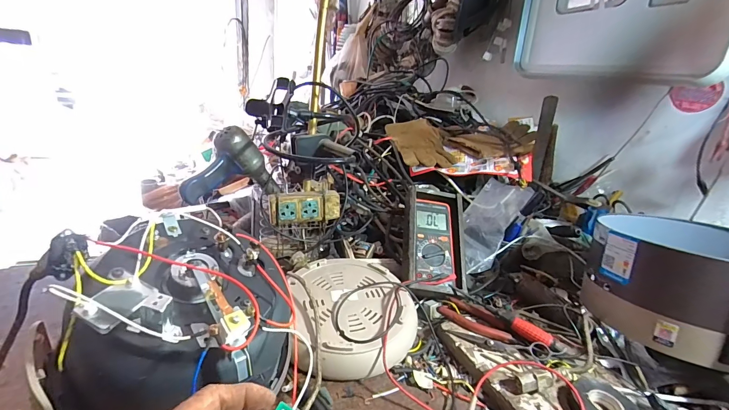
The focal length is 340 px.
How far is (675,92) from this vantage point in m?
0.795

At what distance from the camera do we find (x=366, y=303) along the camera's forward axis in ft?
1.715

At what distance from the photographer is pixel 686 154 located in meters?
0.748

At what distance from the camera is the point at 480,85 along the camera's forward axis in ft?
3.957

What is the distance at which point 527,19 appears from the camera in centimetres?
93.9

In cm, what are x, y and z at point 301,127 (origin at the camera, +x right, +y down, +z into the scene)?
(-11.9, -14.7, 64.5)

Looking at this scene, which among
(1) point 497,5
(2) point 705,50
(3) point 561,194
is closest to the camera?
(2) point 705,50

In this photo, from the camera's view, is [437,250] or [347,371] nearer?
[347,371]

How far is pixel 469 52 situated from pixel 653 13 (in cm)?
58.2

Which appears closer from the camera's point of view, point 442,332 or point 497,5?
point 442,332

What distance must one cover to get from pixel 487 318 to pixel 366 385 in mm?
225

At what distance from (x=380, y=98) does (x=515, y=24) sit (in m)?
0.440

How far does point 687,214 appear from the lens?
30.72 inches

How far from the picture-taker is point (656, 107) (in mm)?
769

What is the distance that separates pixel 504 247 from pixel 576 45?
0.586 meters

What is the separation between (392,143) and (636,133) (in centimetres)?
58.9

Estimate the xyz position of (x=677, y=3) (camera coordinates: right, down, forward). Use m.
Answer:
(0.597, -0.385, 0.652)

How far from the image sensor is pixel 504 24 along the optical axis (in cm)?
102.7

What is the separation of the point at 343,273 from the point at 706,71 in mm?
749

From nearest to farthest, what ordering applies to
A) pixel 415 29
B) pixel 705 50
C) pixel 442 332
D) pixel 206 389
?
pixel 206 389
pixel 442 332
pixel 705 50
pixel 415 29

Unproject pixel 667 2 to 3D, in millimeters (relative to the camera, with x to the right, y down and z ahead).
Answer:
(595, -397, 670)

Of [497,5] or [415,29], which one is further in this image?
[415,29]

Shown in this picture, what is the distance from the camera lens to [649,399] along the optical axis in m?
0.441
